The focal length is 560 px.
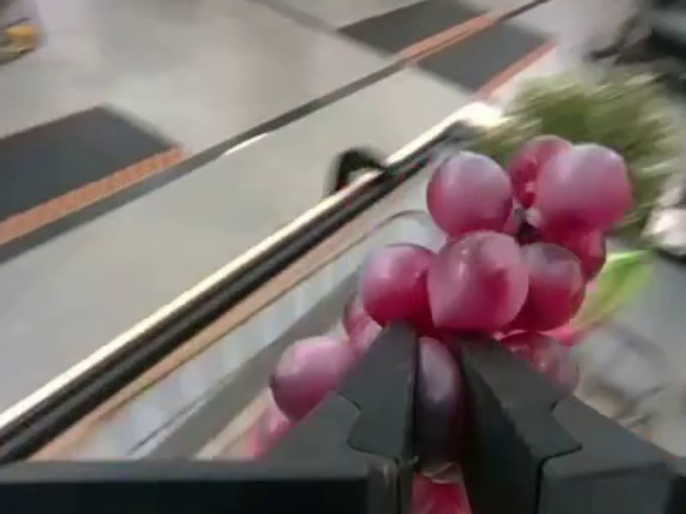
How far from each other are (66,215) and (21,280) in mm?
284

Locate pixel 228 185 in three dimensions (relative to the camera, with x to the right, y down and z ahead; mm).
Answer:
(-403, -255, 2017)

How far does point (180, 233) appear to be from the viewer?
1807 mm

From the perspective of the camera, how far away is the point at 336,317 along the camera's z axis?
1.616ft

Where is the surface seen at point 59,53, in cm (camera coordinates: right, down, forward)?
(-126.2, -90.9, 254.5)

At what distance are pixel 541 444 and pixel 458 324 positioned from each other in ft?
0.12

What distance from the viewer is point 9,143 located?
2.03 m

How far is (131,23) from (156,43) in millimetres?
272

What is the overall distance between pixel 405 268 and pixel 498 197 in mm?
25

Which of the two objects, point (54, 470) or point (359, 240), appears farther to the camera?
point (359, 240)

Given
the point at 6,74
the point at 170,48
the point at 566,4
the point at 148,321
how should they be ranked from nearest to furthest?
the point at 148,321, the point at 6,74, the point at 170,48, the point at 566,4

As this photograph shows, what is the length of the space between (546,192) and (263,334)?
375 millimetres

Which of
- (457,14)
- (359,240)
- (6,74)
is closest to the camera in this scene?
(359,240)

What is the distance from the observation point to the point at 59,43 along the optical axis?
261.3 centimetres

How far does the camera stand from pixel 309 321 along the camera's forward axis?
48.3 cm

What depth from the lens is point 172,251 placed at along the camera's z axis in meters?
1.75

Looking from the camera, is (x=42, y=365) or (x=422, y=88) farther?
(x=422, y=88)

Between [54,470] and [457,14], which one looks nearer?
[54,470]

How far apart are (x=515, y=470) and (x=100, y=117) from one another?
2427 millimetres

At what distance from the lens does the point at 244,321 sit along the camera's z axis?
1.548ft

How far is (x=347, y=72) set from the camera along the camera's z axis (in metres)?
2.80

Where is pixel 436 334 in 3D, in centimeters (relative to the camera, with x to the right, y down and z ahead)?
(1.8, 1.5, 10.5)

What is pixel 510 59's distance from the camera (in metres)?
3.23
